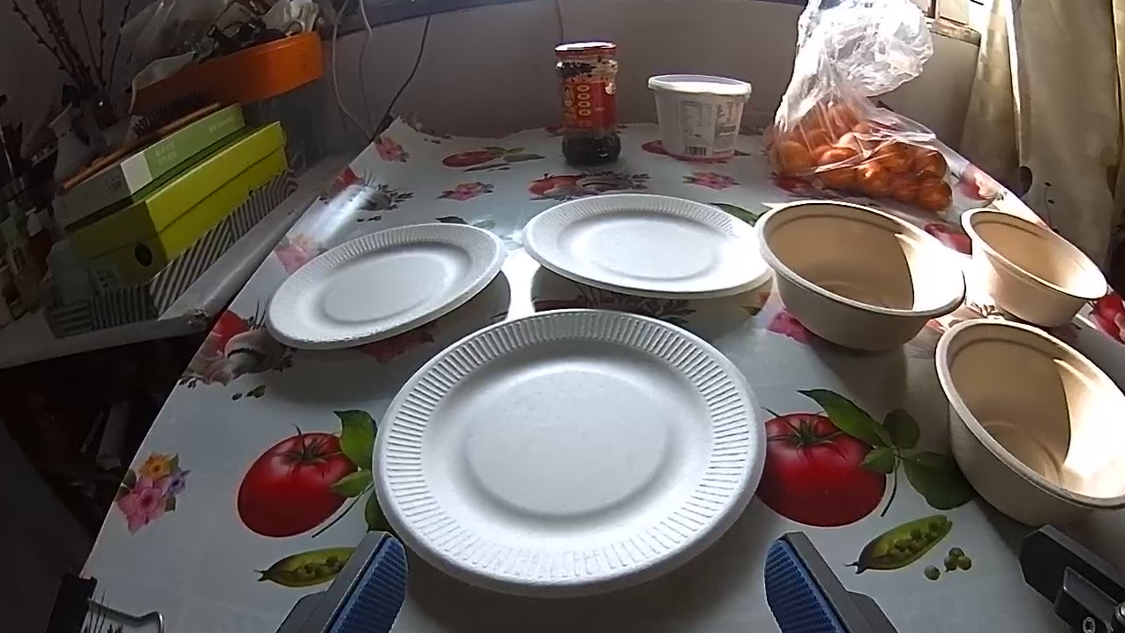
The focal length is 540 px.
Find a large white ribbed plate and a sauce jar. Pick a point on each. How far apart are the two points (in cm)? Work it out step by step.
Large white ribbed plate: pixel (572, 450), depth ≈ 24.5 cm
Sauce jar: pixel (586, 68), depth ≈ 48.7 cm
Difference across the image ≈ 36.2 cm
Depth difference = 48.7 - 24.5 = 24.2 cm
Distance = √(difference across the image² + depth difference²) = √(36.2² + 24.2²) = 43.5 cm
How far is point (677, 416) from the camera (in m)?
0.256
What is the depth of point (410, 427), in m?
0.251
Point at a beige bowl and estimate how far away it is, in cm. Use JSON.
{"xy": [860, 275], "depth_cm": 32.3}
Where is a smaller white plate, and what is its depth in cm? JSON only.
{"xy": [386, 282], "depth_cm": 37.6}
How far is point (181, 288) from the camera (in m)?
0.425
